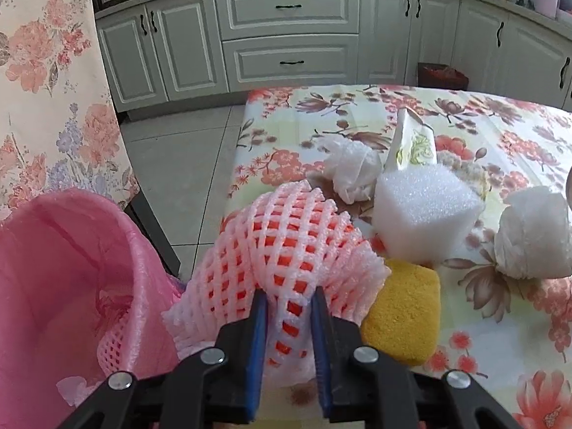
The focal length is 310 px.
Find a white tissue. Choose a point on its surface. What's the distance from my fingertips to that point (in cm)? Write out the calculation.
Where the fingertips would meet: pixel (288, 303), depth ≈ 13.1 cm
White tissue: pixel (352, 165), depth ≈ 25.4 cm
Forward = object depth - fingertip depth = 25.4 - 13.1 = 12.3 cm
Right of the fingertips ≈ 5.5 cm
Down from the fingertips ≈ -8.5 cm
Total distance = √(forward² + right² + down²) = √(12.3² + 5.5² + (-8.5)²) = 15.9 cm
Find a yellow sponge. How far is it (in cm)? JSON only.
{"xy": [402, 323], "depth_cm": 17.0}
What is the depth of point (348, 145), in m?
0.261
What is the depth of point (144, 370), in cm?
12.1
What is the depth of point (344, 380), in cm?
7.1
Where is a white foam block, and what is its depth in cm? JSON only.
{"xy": [423, 209], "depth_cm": 18.8}
